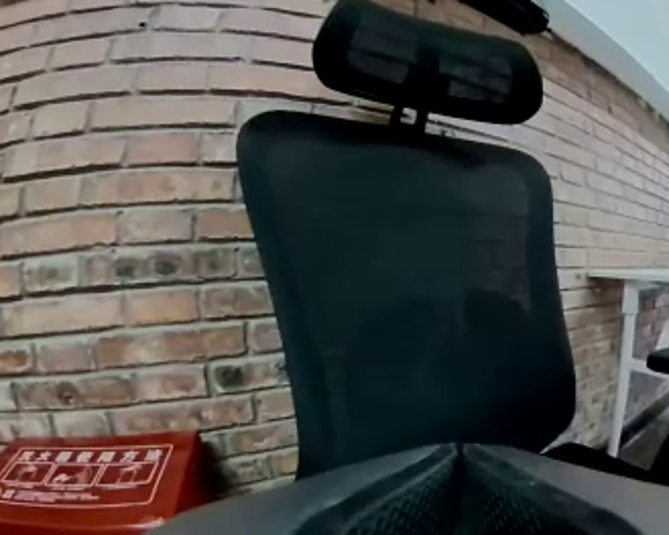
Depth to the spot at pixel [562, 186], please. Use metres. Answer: 0.650 metres.
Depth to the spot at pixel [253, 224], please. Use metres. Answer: 0.420 metres.
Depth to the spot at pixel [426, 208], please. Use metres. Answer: 0.439 metres.
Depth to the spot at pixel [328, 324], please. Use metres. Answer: 0.396 metres.
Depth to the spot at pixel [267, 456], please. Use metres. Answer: 0.556 metres.
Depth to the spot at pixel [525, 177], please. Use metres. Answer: 0.466 metres.
